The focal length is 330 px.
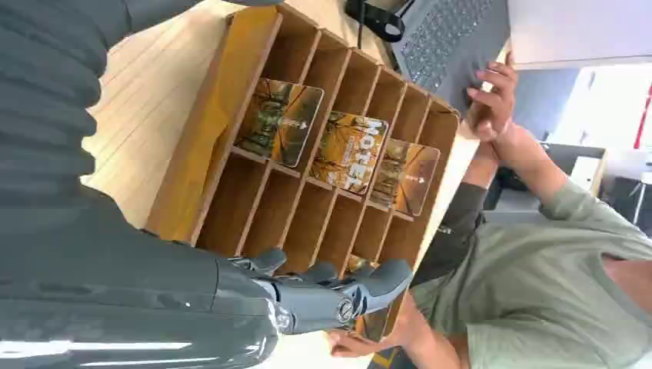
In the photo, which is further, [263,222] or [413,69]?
[413,69]

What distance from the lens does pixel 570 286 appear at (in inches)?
26.93

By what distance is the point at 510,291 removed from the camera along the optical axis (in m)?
0.739

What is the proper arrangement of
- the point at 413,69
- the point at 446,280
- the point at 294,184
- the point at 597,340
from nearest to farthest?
the point at 294,184, the point at 413,69, the point at 597,340, the point at 446,280

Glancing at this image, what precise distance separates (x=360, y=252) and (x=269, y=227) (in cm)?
7.7

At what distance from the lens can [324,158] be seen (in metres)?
0.245

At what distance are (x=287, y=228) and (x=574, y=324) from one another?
27.28 inches

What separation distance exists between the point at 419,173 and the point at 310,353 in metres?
0.285

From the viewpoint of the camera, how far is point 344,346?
17.74 inches

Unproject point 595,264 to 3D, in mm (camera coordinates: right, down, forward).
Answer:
(564, 162, 690)

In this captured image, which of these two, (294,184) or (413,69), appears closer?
(294,184)

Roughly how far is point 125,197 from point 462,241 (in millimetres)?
772

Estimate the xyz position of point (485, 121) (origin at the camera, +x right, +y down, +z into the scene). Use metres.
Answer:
(0.285, -0.118, 0.595)

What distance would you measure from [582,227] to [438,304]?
385 millimetres

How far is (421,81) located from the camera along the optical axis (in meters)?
0.443

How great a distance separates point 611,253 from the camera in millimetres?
708

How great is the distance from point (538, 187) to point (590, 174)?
2.082m

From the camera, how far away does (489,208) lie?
2.958 metres

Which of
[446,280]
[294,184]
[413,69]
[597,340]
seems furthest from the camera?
[446,280]

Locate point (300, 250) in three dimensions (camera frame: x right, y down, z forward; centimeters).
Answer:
(-1.9, 4.7, 24.4)

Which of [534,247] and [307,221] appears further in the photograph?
[534,247]

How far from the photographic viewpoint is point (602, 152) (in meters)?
2.391

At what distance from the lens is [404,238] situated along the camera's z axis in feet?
0.908
